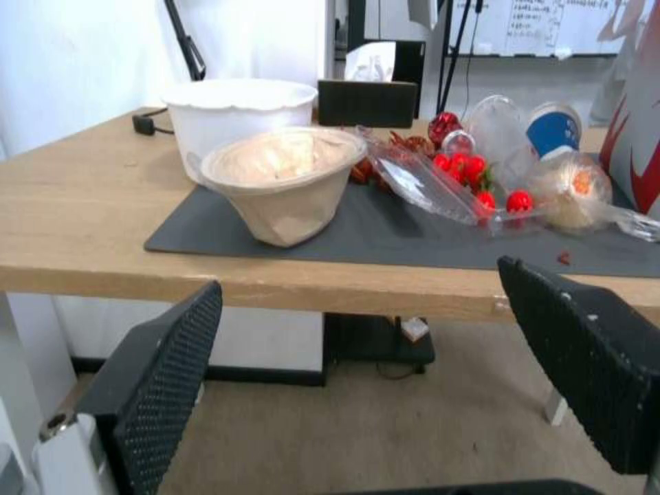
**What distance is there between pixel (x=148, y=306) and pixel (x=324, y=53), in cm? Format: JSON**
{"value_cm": 80.6}

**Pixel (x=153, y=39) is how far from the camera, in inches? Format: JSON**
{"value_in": 31.5}

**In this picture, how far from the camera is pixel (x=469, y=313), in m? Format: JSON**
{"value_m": 0.287}

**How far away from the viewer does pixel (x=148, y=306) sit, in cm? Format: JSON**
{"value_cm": 107.6}

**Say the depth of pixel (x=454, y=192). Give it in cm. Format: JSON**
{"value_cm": 38.4}

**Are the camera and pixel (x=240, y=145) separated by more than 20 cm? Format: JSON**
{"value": true}

